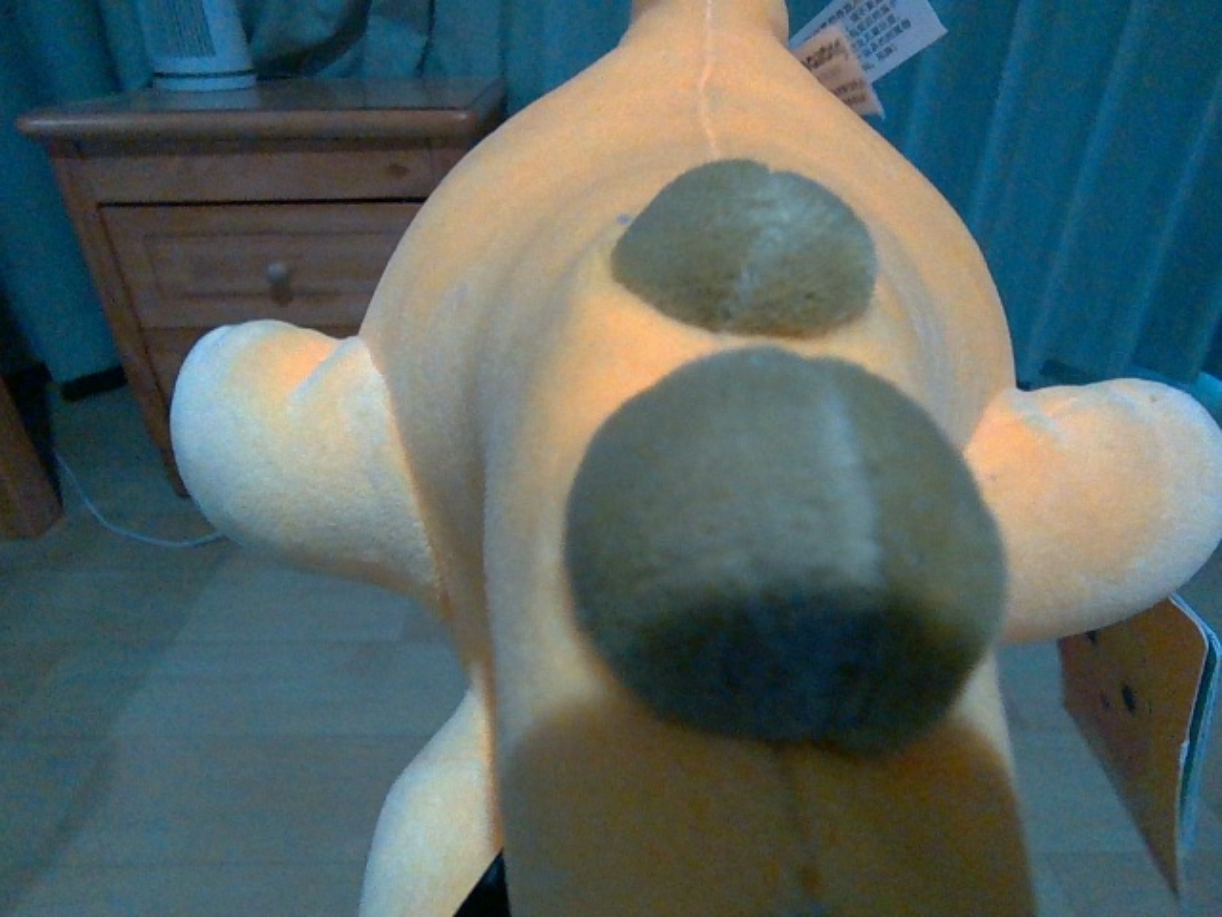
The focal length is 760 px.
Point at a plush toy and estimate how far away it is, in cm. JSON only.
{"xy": [673, 415], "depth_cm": 5.4}
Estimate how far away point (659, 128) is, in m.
0.110
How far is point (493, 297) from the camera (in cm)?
9.5
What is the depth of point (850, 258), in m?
0.061
